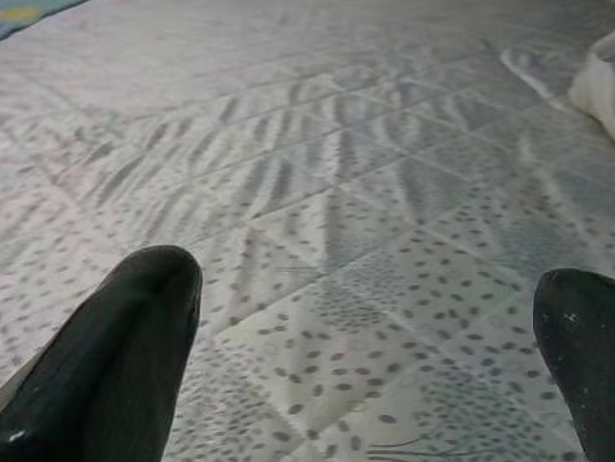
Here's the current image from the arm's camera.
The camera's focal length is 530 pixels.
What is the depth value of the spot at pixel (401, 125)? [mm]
Approximately 618 mm
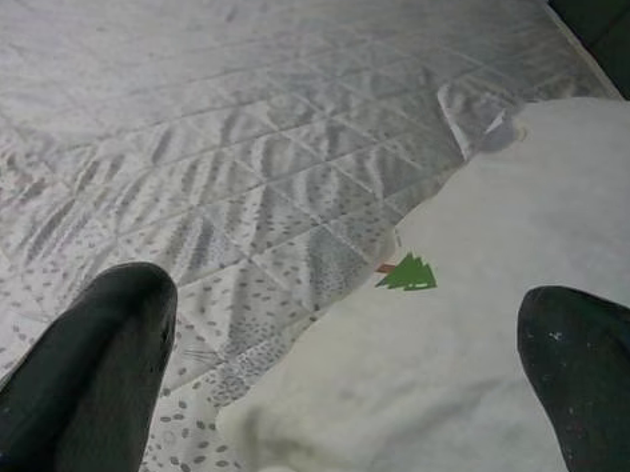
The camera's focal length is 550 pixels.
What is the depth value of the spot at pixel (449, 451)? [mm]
Approximately 291 mm
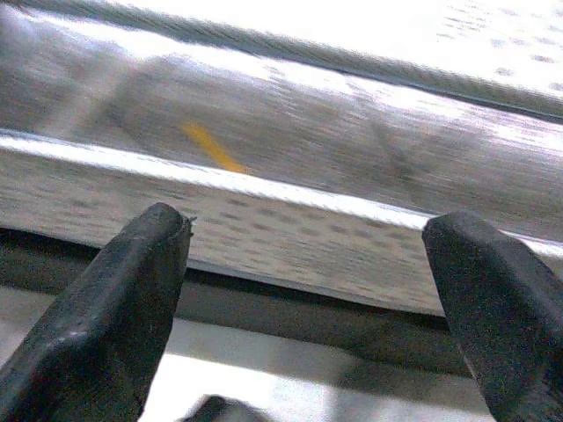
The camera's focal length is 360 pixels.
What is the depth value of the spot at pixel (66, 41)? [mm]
Approximately 160 mm
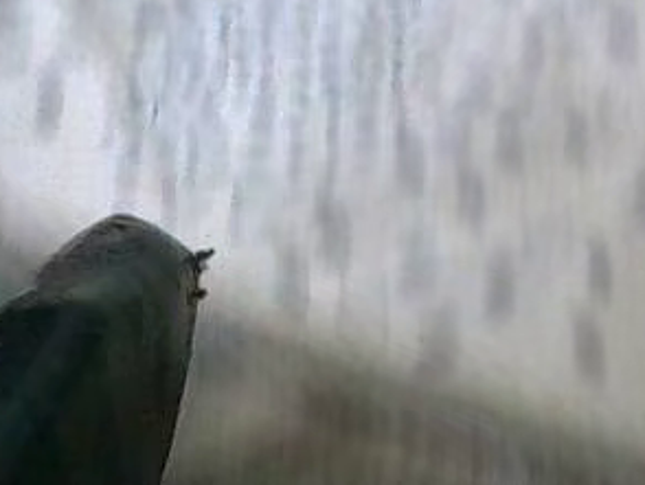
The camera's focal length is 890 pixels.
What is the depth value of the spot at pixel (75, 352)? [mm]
Approximately 71 mm
